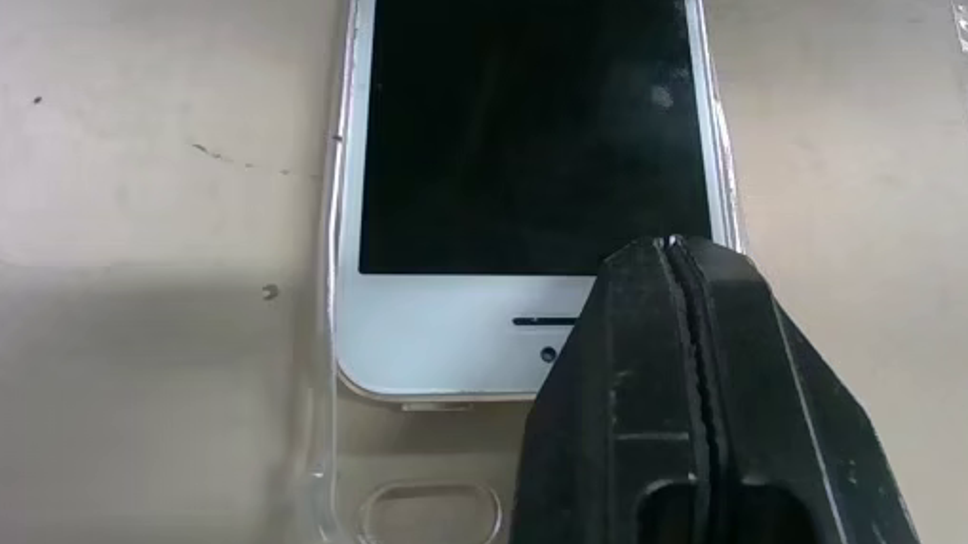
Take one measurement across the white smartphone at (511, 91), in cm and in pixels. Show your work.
Actual size ≈ 6.0 cm
Endpoints: (343, 91), (714, 91)
Size in pixels = 714 - 343 = 371 px
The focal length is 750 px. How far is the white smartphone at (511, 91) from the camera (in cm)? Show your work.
Distance = focal length × actual size / size in pixels = 750 × 6.0 / 371 = 12.1 cm
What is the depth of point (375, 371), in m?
0.097
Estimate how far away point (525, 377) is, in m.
0.098
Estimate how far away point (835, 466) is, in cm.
6.0
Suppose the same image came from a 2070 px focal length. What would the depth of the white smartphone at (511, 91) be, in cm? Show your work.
Distance = focal length × actual size / size in pixels = 2070 × 6.0 / 371 = 33.5 cm
